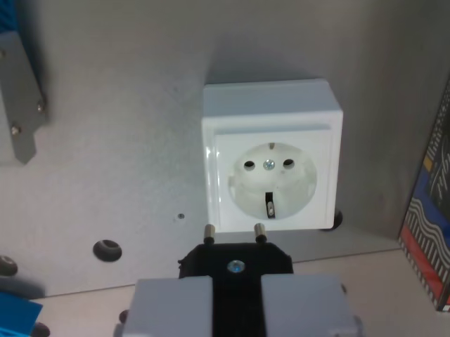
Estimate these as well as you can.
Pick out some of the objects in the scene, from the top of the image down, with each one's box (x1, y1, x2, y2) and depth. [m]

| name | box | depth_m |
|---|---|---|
| gray metal bracket | [0, 32, 46, 166] | 0.204 |
| white power socket | [202, 79, 342, 232] | 0.201 |
| colorful patterned box | [399, 81, 450, 312] | 0.234 |
| blue plastic part | [0, 292, 42, 337] | 0.275 |

